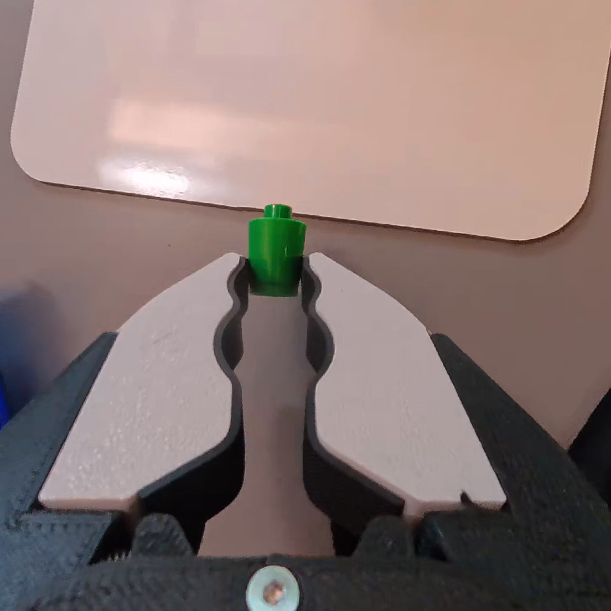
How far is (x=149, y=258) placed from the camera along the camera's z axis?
180 mm

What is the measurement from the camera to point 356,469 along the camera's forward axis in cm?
6.9

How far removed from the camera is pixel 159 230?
7.06 inches

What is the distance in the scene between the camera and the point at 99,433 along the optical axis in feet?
0.234

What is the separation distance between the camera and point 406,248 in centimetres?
16.8

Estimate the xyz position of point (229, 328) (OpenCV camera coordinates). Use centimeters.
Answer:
(-1.7, 0.5, 9.8)

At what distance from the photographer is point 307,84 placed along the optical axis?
171mm

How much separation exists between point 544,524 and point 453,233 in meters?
0.117

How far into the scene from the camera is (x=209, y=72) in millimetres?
176

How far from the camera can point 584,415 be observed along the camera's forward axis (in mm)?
161

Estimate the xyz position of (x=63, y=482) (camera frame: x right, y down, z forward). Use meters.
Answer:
(-0.036, 0.026, 0.064)

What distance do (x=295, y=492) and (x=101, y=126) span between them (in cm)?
16.9

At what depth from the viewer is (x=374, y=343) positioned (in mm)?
94

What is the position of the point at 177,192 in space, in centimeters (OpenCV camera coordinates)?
(-5.3, -4.6, 17.7)
